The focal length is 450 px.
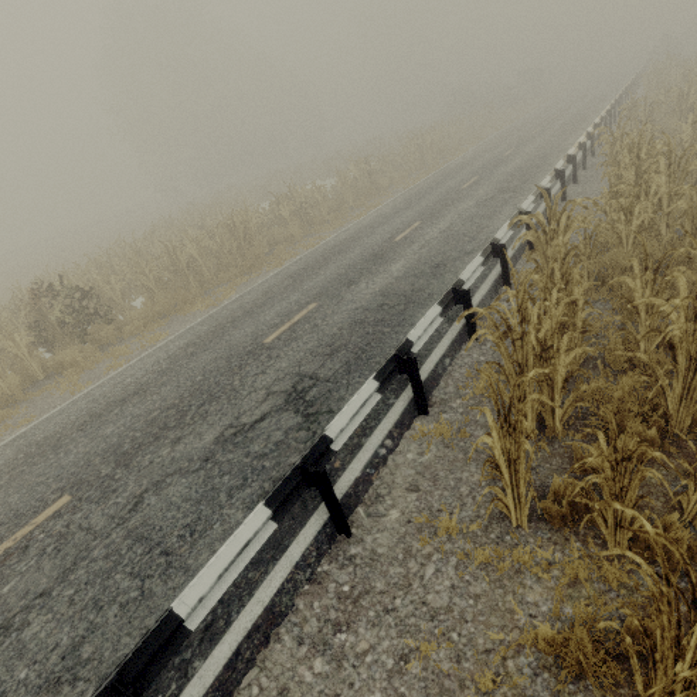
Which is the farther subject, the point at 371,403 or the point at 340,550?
the point at 371,403

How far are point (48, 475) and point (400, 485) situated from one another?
533 cm

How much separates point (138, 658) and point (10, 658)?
2.09 metres

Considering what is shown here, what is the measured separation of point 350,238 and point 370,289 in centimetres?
559

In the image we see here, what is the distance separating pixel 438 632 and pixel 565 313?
3728mm

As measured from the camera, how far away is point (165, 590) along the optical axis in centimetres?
433

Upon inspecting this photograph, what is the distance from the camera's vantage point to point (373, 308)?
9.08 m

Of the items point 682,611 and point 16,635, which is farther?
point 16,635

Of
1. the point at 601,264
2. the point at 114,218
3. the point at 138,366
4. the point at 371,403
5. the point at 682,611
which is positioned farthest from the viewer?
the point at 114,218

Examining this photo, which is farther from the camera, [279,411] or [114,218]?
[114,218]

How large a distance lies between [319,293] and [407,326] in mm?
3369

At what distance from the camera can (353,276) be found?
1117cm

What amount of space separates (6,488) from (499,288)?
28.7 ft

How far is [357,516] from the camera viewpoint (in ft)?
15.2

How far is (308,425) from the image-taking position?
6101 mm

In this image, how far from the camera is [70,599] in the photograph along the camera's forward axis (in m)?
4.53

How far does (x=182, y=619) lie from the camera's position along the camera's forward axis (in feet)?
10.6

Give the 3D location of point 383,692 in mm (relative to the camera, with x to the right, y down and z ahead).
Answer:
(256, 2495, 3139)

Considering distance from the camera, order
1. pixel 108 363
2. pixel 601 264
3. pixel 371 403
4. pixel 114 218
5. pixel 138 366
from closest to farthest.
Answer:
1. pixel 371 403
2. pixel 601 264
3. pixel 138 366
4. pixel 108 363
5. pixel 114 218

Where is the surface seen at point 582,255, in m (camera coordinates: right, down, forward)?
(3.53, -1.38, 6.66)
